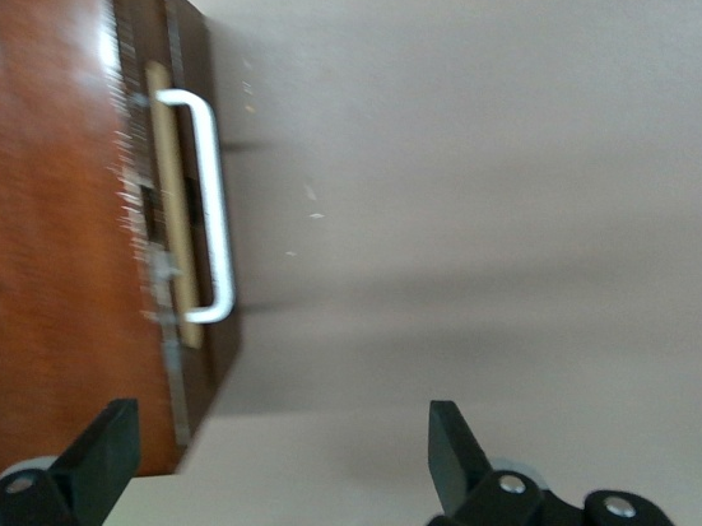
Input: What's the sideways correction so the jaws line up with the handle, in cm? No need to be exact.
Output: left: 6
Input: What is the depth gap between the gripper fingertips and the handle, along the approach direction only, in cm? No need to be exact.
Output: 19
